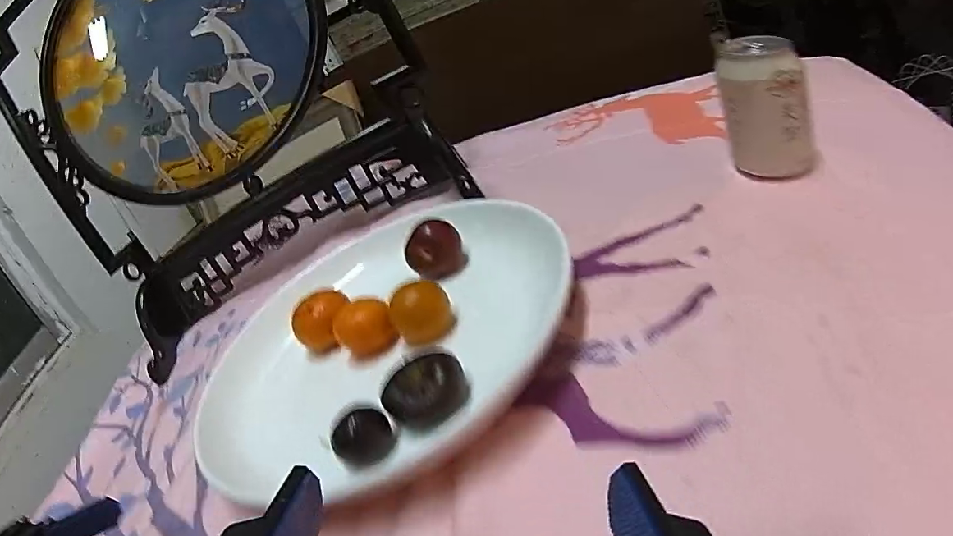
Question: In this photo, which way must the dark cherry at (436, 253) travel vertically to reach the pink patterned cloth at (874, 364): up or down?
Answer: down

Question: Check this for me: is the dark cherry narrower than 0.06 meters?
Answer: yep

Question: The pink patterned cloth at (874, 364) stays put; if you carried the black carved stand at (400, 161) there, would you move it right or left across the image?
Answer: right

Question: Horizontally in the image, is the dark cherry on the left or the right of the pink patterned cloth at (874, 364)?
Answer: left

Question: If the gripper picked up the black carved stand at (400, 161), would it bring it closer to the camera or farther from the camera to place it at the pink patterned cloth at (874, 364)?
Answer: closer

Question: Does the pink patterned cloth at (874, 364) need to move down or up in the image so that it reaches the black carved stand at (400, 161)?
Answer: up

